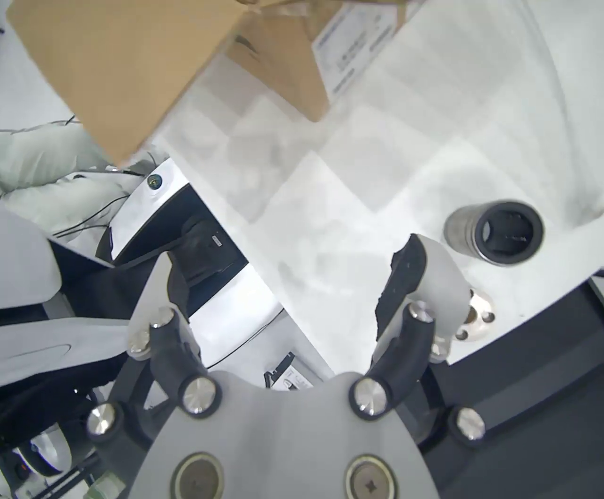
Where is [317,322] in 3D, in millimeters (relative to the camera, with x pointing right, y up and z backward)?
(30, -106, -286)

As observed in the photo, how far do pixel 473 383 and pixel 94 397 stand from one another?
6.264 feet

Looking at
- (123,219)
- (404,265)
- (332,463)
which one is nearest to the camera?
(332,463)

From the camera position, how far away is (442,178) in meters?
0.228

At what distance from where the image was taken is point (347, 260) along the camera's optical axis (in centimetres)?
26.8

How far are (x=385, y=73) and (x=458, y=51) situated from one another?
76 mm

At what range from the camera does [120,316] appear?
547mm

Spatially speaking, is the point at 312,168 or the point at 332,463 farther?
the point at 312,168

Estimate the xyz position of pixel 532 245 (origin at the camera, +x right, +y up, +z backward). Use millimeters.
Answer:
(180, -4, -153)

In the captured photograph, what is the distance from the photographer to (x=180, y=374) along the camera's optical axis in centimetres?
6.6

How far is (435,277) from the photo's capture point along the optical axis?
0.082 metres

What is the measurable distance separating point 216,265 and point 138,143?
60.1 centimetres

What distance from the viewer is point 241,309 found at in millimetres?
595

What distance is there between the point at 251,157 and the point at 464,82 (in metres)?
0.255

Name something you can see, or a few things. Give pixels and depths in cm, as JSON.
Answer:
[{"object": "cylinder", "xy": [495, 234], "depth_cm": 19.7}]

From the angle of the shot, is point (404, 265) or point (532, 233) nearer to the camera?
point (404, 265)

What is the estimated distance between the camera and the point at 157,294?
93 millimetres

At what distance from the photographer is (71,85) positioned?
0.474 feet
